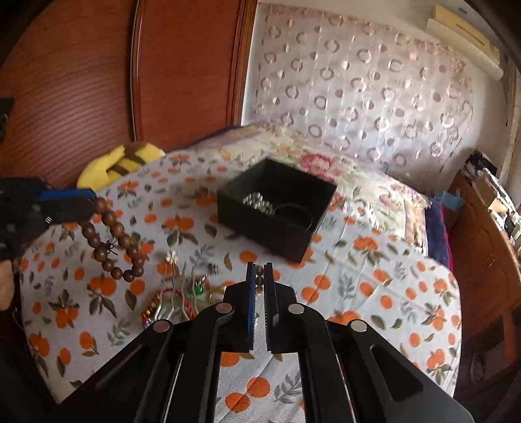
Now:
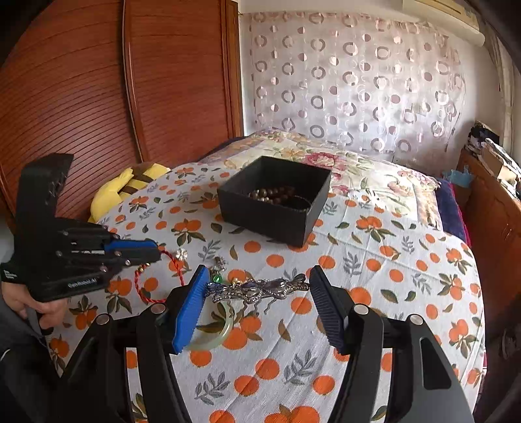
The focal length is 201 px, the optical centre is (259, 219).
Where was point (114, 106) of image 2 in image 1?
[114, 78]
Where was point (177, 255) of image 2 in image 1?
[167, 258]
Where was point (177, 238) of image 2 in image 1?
[167, 237]
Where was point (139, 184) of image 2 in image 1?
[130, 164]
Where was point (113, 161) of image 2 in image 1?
[105, 136]
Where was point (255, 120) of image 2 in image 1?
[254, 110]
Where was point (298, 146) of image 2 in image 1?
[295, 144]
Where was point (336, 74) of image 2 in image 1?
[344, 78]
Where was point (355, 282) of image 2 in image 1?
[347, 306]
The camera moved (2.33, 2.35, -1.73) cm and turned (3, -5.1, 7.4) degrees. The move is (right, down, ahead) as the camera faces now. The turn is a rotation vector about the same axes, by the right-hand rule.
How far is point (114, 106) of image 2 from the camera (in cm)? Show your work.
Match in image 1: (114, 78)
Lens distortion: too large to triangulate
Depth ~ 60.6 cm
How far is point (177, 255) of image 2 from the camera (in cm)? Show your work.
Match in image 1: (167, 258)
Lens distortion: too large to triangulate
Depth ~ 24.0 cm
